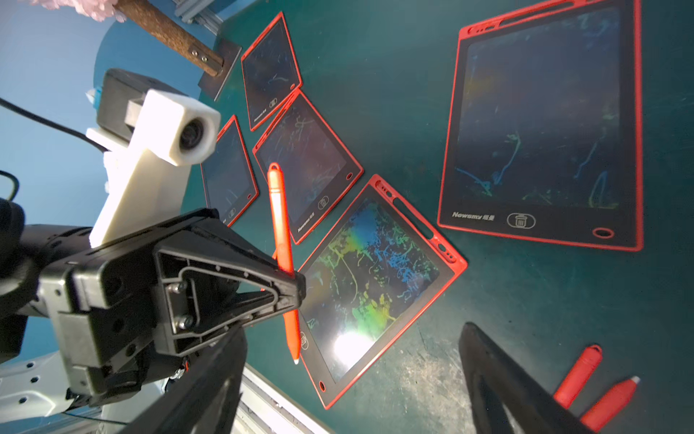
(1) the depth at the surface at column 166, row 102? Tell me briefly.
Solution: The depth of the surface at column 166, row 102 is 11.8cm.
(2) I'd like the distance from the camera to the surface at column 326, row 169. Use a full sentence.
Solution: The surface at column 326, row 169 lies at roughly 36.1cm from the camera.
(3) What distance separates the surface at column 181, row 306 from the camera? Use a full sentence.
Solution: Relative to the camera, the surface at column 181, row 306 sits at a depth of 13.6cm.
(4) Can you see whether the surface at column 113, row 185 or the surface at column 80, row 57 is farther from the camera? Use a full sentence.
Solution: Between the surface at column 113, row 185 and the surface at column 80, row 57, the greater distance from the camera belongs to the surface at column 80, row 57.
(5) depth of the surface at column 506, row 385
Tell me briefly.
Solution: The depth of the surface at column 506, row 385 is 7.2cm.
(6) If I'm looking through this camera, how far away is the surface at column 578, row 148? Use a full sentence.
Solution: Seen from the camera, the surface at column 578, row 148 lies at a depth of 20.9cm.
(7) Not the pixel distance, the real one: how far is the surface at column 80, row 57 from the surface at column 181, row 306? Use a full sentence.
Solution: The segment joining the surface at column 80, row 57 and the surface at column 181, row 306 has a length of 74.9cm.
